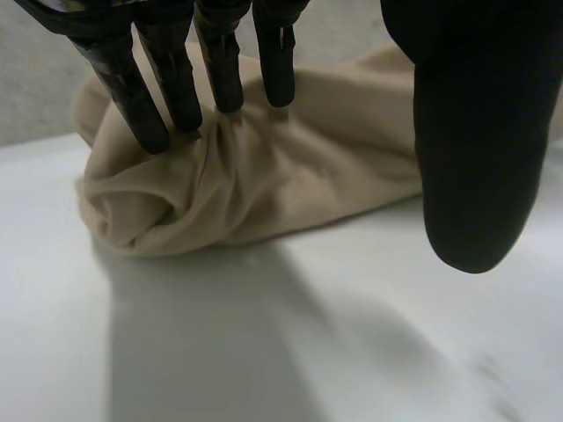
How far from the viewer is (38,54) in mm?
559

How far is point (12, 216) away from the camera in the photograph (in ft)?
1.416

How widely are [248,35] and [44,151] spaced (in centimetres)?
42.3

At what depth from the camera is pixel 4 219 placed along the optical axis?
42.7 centimetres

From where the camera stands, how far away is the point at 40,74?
571mm

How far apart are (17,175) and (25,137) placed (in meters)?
0.126

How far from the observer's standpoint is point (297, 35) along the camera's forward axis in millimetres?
706

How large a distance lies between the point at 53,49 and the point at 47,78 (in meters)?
0.048

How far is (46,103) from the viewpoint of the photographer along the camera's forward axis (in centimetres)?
58.9

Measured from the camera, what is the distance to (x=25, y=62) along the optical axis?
1.829 ft

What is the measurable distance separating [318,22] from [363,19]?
11.0cm

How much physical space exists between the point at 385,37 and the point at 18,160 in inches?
30.31

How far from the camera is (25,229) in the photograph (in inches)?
16.18

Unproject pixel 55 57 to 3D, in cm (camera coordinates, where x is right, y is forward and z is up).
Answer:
(-37.7, 57.0, 26.1)

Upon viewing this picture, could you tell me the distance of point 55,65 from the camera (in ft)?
1.883

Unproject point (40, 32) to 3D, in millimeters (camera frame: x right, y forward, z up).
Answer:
(-388, 551, 293)

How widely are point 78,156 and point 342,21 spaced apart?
1.914 ft

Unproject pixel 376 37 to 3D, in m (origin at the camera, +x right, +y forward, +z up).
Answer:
(0.211, 0.773, 0.398)
